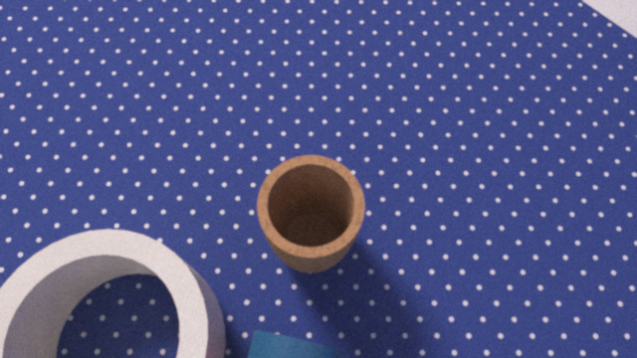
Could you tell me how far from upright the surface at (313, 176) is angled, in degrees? 1
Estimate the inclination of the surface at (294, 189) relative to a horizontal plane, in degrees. 87
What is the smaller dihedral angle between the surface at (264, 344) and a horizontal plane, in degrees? 43
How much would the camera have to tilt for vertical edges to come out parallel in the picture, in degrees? 69
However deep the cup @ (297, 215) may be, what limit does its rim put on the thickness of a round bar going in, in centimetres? 3.9
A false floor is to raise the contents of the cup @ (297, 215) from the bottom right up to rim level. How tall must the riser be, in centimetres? 6.2
